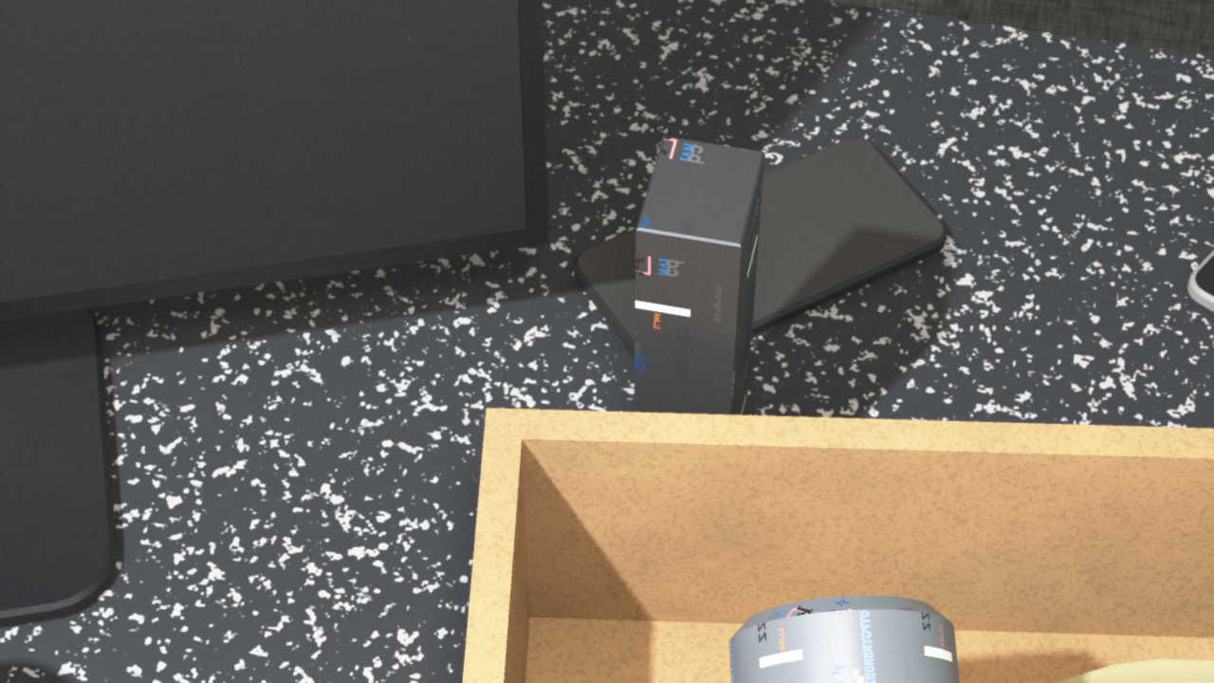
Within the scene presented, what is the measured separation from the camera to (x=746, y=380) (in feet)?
3.133

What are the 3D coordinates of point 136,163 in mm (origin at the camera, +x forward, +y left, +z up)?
(888, 174, 66)

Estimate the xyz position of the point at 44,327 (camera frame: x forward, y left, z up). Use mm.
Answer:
(1045, 245, 6)

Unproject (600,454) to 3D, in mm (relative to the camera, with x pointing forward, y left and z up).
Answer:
(873, 2, -41)

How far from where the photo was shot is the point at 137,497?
99.9 centimetres

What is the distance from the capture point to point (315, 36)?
2.812 feet

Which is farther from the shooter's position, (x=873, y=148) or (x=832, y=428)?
(x=873, y=148)

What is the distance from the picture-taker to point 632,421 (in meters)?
0.872

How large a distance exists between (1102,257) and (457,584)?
334 mm

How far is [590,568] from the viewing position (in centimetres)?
92.9

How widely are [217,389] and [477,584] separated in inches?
9.85

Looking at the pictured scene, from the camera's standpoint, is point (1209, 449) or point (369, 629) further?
point (369, 629)

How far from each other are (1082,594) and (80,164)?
0.414 m

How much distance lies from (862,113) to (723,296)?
1.025ft

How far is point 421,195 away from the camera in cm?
93.0

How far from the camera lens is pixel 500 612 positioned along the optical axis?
820 millimetres

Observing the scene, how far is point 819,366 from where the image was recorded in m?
1.043

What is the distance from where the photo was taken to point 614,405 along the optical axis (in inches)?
40.54

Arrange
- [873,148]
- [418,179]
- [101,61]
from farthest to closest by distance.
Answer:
1. [873,148]
2. [418,179]
3. [101,61]

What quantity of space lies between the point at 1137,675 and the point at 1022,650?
0.169 feet

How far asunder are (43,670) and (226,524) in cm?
9.6

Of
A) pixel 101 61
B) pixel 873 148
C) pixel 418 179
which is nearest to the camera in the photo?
pixel 101 61
